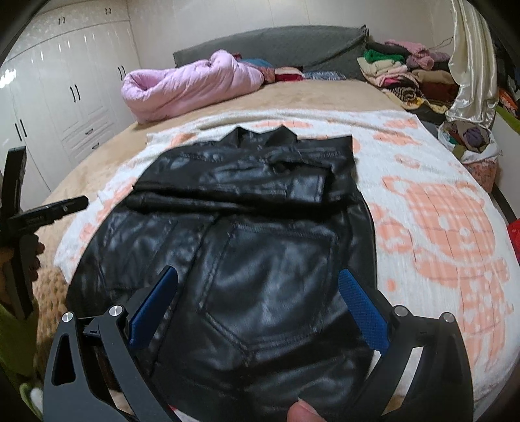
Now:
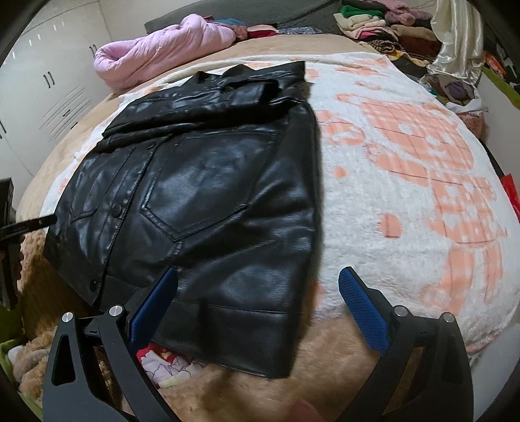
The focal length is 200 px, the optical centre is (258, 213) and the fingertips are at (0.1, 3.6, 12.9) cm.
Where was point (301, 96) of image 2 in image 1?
[355, 187]
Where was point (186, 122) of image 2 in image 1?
[234, 203]
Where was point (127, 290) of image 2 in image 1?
[187, 384]
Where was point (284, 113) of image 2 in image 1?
[340, 210]
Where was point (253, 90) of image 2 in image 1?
[312, 180]
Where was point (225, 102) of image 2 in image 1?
[282, 192]
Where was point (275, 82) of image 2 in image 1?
[330, 168]
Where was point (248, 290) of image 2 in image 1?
[317, 396]
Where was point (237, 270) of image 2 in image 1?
[308, 382]
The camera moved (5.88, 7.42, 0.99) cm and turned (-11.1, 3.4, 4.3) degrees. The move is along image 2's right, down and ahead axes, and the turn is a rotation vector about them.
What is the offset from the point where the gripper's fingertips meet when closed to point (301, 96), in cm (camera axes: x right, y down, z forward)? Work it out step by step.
Match in image 1: (355, 187)
Lens distortion: too large to triangulate
Depth ≈ 24.6 cm
Right of the camera ≈ 6.2 cm
Down from the camera ≈ -16.7 cm
From the fingertips = (right, down, depth) - fingertips = (6.2, -16.7, 24.6) - (0.1, 3.6, 12.9) = (6.1, -20.3, 11.7) cm
Would closing now pinch that exact spot? no
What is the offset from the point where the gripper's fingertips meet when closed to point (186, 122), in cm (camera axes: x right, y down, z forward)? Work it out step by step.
Match in image 1: (234, 203)
Lens distortion: too large to triangulate
Depth ≈ 27.0 cm
Right of the camera ≈ -11.1 cm
Down from the camera ≈ -14.0 cm
From the fingertips = (right, down, depth) - fingertips = (-11.1, -14.0, 27.0) - (0.1, 3.6, 12.9) = (-11.2, -17.6, 14.1) cm
Would closing now pinch that exact spot? no
